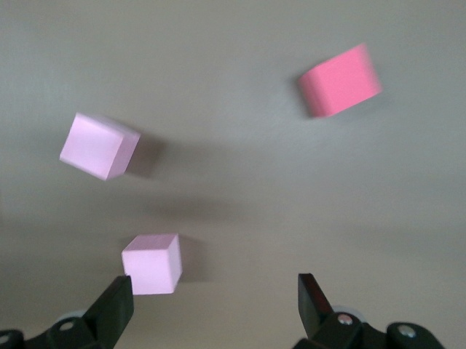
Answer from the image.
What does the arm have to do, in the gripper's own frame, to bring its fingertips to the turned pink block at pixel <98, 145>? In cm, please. left: 15.7 centimeters, up: 7.5 centimeters, forward: 19.7 centimeters
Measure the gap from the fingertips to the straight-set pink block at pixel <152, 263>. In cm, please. 22.5 centimeters
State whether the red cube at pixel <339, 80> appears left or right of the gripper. right
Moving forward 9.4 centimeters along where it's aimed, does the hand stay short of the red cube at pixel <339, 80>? yes
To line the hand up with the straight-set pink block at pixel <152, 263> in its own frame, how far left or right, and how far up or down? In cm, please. left: 9.3 centimeters, down: 7.6 centimeters
